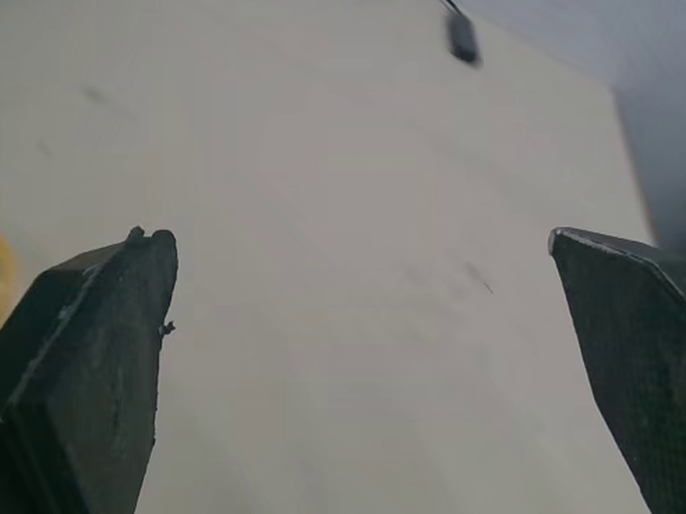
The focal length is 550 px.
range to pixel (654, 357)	72 mm
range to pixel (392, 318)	259 mm
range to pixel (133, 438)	74 mm
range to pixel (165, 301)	96 mm
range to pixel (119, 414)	70 mm
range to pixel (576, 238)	92 mm
